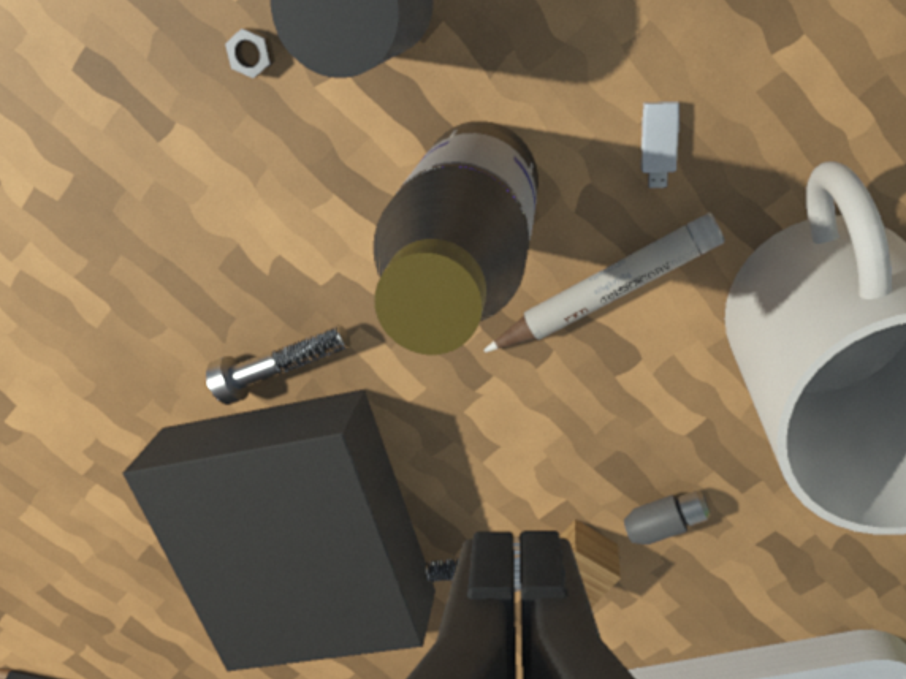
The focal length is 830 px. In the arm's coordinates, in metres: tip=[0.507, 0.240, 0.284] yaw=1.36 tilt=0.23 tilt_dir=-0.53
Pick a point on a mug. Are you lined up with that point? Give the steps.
Mug: pixel (890, 391)
Spot straight below the gripper: (552, 203)
Gap right in the picture ≈ 0.149 m
Gap up in the picture ≈ -0.079 m
Picture right, in the arm's axes = (cos(yaw), sin(yaw)) = (cos(1.36), sin(1.36)) = (0.209, 0.978)
Picture up, in the arm's axes = (-sin(yaw), cos(yaw)) = (-0.978, 0.209)
Move = gap right × picture right + gap up × picture up = 0.149 × (0.209, 0.978) + (-0.079) × (-0.978, 0.209) = (0.108, 0.129) m
Target = tip + move = (0.507, 0.240) + (0.108, 0.129) = (0.615, 0.369) m
Distance to move = √(0.108² + 0.129²) = 0.168 m
Lined up (within 0.02 m)? 0.168 ≥ 0.02, so no
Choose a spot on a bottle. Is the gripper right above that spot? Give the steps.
Bottle: pixel (455, 238)
Spot straight below the gripper: (552, 203)
Gap right in the picture ≈ -0.025 m
Gap up in the picture ≈ 0.023 m (measured in the arm's xy plane; from this camera angle, the point appears below the landing spot)
Picture right, in the arm's axes = (cos(yaw), sin(yaw)) = (cos(1.36), sin(1.36)) = (0.209, 0.978)
Picture up, in the arm's axes = (-sin(yaw), cos(yaw)) = (-0.978, 0.209)
Move = gap right × picture right + gap up × picture up = -0.025 × (0.209, 0.978) + 0.023 × (-0.978, 0.209) = (-0.028, -0.020) m
Target = tip + move = (0.507, 0.240) + (-0.028, -0.020) = (0.479, 0.220) m
Distance to move = √((-0.028)² + (-0.020)²) = 0.034 m
Lined up (within 0.02 m)? 0.034 ≥ 0.02, so no
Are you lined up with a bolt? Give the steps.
Bolt: pixel (270, 364)
Spot straight below the gripper: (552, 203)
Gap right in the picture ≈ -0.132 m
Gap up in the picture ≈ -0.070 m
Picture right, in the arm's axes = (cos(yaw), sin(yaw)) = (cos(1.36), sin(1.36)) = (0.209, 0.978)
Picture up, in the arm's axes = (-sin(yaw), cos(yaw)) = (-0.978, 0.209)
Move = gap right × picture right + gap up × picture up = -0.132 × (0.209, 0.978) + (-0.070) × (-0.978, 0.209) = (0.041, -0.144) m
Target = tip + move = (0.507, 0.240) + (0.041, -0.144) = (0.548, 0.096) m
Distance to move = √(0.041² + (-0.144)²) = 0.150 m
Lined up (within 0.02 m)? 0.150 ≥ 0.02, so no
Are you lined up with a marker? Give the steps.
Marker: pixel (615, 282)
Spot straight below the gripper: (552, 203)
Gap right in the picture ≈ 0.028 m
Gap up in the picture ≈ -0.031 m
Picture right, in the arm's axes = (cos(yaw), sin(yaw)) = (cos(1.36), sin(1.36)) = (0.209, 0.978)
Picture up, in the arm's axes = (-sin(yaw), cos(yaw)) = (-0.978, 0.209)
Move = gap right × picture right + gap up × picture up = 0.028 × (0.209, 0.978) + (-0.031) × (-0.978, 0.209) = (0.036, 0.021) m
Target = tip + move = (0.507, 0.240) + (0.036, 0.021) = (0.543, 0.261) m
Distance to move = √(0.036² + 0.021²) = 0.042 m
Lined up (within 0.02 m)? 0.042 ≥ 0.02, so no
